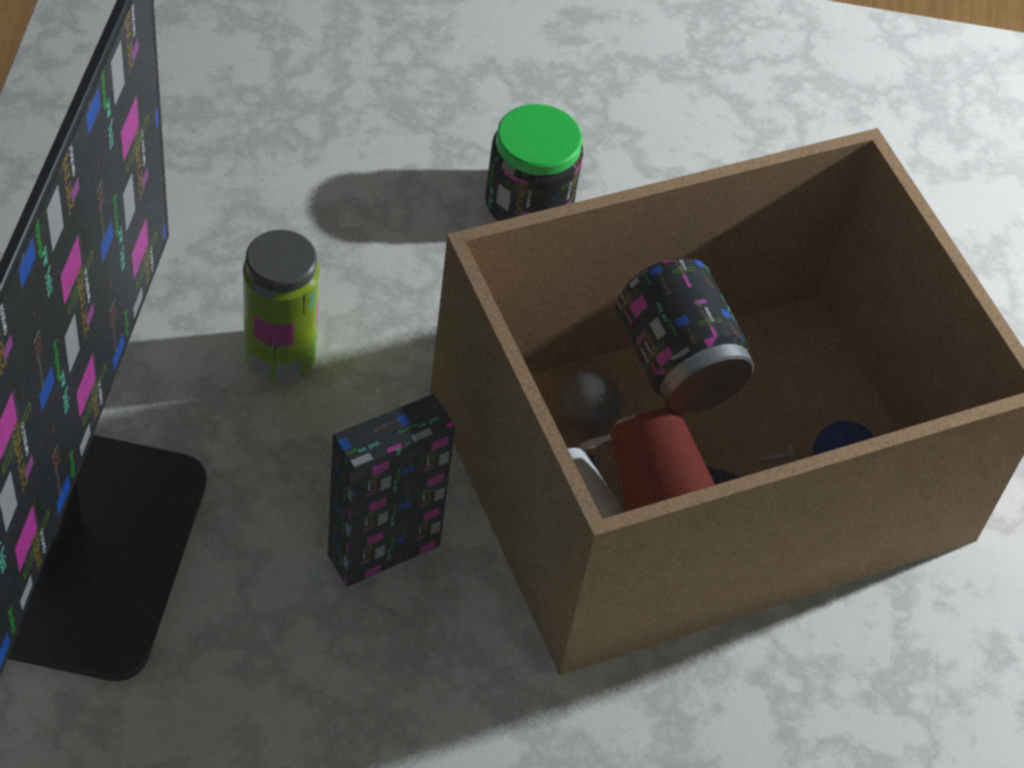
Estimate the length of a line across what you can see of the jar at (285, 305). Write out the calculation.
Actual size: about 6.4 cm
Edge pixels: (243, 305), (318, 305)
Size in pixels = 318 - 243 = 75 px
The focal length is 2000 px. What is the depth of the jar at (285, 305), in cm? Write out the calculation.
Depth = focal length * actual size / size in pixels = 2000 * 6.4 / 75 = 170.7 cm
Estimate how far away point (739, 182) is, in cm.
169.2
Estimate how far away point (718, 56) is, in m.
2.074
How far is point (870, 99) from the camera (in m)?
2.058
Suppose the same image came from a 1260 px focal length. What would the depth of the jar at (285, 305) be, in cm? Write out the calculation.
Depth = focal length * actual size / size in pixels = 1260 * 6.4 / 75 = 107.5 cm
